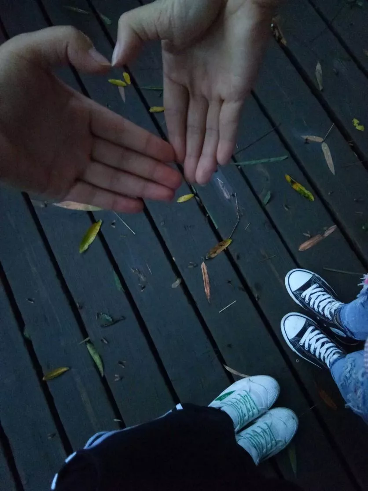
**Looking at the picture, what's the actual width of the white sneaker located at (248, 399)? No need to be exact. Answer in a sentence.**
It measures about 0.1 metres.

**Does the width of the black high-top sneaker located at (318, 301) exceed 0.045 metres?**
yes

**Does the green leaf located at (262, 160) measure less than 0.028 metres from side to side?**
yes

